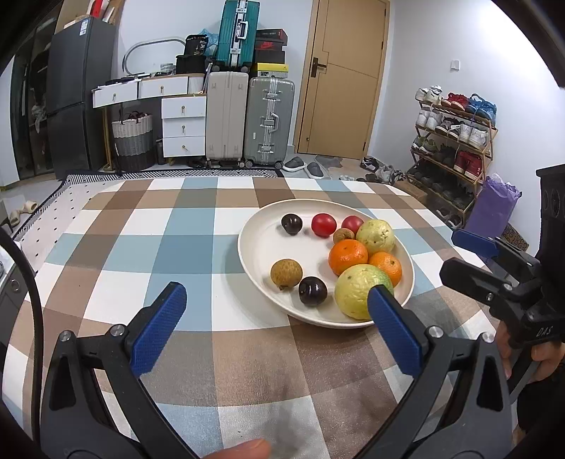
Between the spot at (341, 389) and the spot at (158, 61), the more distant from the lens is the spot at (158, 61).
Of the two, the spot at (140, 62) and the spot at (338, 102), the farther is the spot at (338, 102).
Comparing how far the spot at (254, 255) and the spot at (352, 152) are from the camera, the farther is the spot at (352, 152).
The camera sees the spot at (436, 153) at a depth of 1.2 m.
A string stretched from the spot at (140, 62) to the spot at (254, 255) would measure 2.1 m.
The estimated distance from the spot at (338, 102) to the spot at (158, 61) is 1.8 m.
